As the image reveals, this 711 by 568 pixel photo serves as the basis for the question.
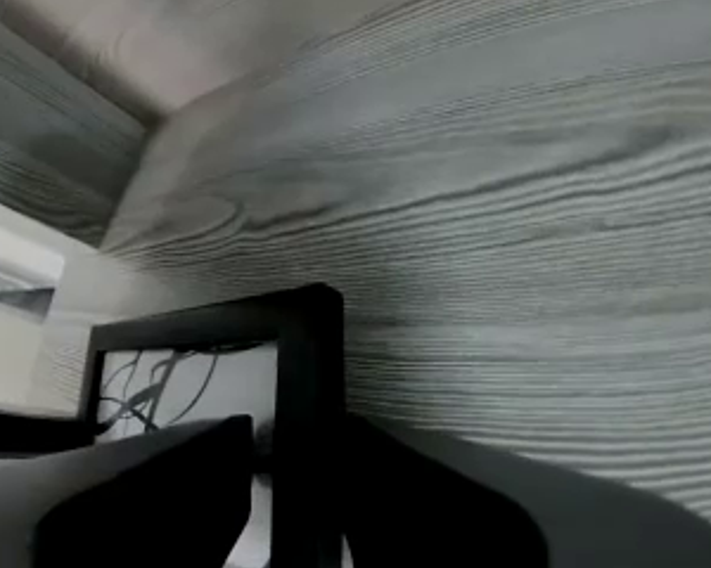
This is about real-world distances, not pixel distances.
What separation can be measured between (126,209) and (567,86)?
29.0 cm

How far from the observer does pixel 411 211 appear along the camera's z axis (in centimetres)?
13.6

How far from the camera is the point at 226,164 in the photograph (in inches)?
7.78

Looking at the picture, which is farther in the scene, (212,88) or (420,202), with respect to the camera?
(212,88)

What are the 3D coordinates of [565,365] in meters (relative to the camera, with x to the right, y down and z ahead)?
(0.061, 0.024, 0.100)

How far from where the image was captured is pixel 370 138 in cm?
15.5

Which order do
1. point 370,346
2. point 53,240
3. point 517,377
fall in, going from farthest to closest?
point 53,240 → point 370,346 → point 517,377

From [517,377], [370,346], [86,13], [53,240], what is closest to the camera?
[517,377]

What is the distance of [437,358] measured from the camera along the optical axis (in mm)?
117

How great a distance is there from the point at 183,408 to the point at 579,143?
0.556 feet

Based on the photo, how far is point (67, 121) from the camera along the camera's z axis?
21.3 cm

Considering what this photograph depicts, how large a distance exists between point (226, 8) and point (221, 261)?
0.158 m

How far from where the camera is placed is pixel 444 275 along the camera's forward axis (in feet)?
0.407

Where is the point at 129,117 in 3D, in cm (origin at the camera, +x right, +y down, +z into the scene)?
(-20.2, -15.0, 26.2)

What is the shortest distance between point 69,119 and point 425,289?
299 mm

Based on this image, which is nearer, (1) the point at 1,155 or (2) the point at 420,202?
(2) the point at 420,202

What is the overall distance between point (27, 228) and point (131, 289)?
0.113 metres

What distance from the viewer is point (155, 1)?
0.161 m

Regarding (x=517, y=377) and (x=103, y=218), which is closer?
(x=517, y=377)

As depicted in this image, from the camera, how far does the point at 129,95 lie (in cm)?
23.8

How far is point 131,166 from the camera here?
0.262 meters

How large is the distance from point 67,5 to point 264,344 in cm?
26.6

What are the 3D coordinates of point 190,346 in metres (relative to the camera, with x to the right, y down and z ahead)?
(-0.059, 0.024, 0.122)
